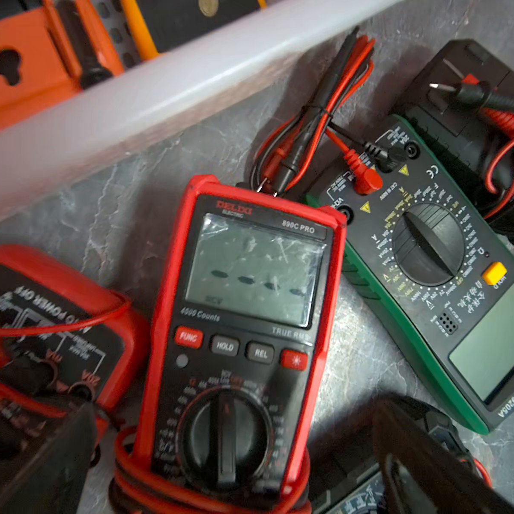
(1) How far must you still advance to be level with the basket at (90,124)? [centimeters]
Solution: 1.1 cm
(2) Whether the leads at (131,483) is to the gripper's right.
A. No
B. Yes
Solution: A. No
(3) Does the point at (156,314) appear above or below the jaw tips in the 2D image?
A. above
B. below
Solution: A. above
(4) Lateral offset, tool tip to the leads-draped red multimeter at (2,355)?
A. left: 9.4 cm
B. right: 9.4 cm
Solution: A. left: 9.4 cm
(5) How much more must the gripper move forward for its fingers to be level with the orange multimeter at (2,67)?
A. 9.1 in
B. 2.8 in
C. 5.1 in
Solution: B. 2.8 in
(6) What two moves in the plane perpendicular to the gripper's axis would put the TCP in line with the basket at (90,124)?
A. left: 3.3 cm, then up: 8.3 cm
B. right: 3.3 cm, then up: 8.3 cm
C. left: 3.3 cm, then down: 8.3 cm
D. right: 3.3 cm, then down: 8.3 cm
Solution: A. left: 3.3 cm, then up: 8.3 cm
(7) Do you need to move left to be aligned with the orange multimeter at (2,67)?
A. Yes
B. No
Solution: A. Yes
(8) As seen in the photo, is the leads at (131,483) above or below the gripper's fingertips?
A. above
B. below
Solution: B. below
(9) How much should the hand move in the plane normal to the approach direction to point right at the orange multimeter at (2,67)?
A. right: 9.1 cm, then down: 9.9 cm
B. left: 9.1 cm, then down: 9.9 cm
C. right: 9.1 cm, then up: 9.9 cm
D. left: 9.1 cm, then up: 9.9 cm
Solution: D. left: 9.1 cm, then up: 9.9 cm
